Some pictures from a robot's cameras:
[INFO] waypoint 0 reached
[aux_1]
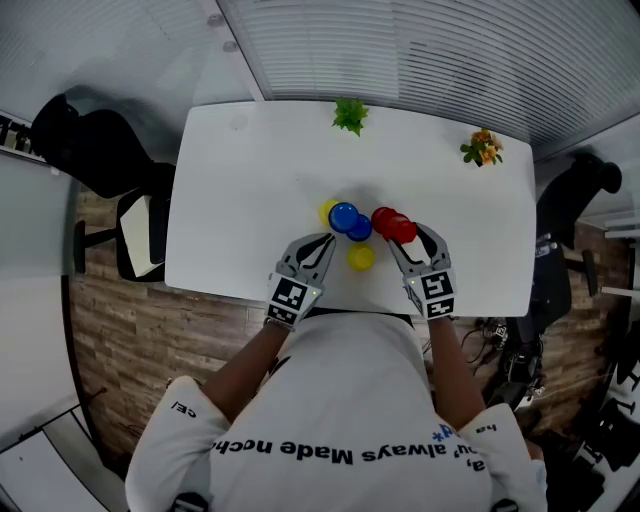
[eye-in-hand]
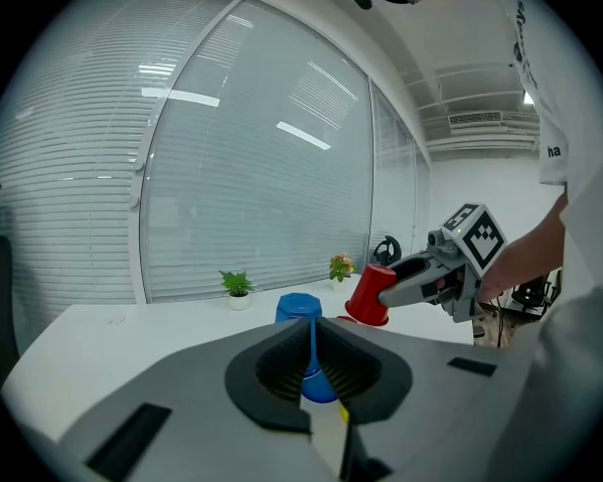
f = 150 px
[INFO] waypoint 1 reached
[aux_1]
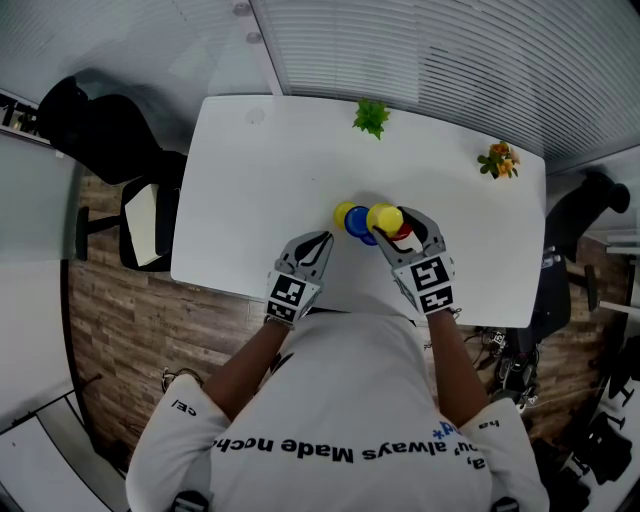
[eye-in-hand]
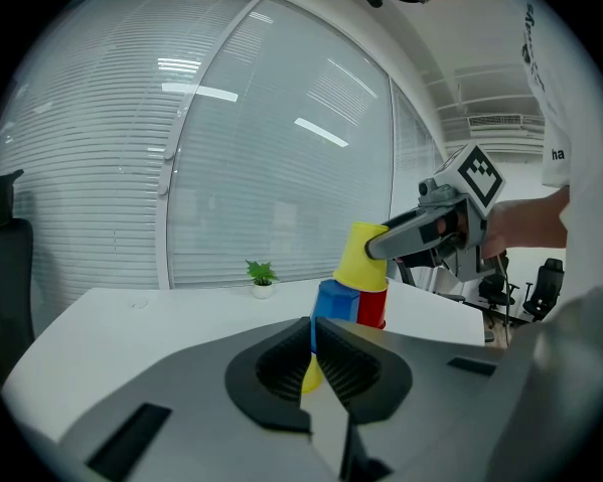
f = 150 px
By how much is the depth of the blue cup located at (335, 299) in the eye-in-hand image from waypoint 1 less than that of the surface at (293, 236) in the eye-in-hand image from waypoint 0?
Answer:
45.8 cm
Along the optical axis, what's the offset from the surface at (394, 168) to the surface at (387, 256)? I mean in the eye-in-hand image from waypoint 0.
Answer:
-18.3 cm
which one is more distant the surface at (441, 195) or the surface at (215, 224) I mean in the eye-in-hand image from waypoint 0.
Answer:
the surface at (441, 195)
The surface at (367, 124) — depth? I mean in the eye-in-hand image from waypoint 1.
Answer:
69.6 cm
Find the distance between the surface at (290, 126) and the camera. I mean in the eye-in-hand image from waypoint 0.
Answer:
53.4 cm
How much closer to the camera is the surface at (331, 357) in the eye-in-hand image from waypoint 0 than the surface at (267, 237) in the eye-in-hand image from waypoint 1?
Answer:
44.0 cm
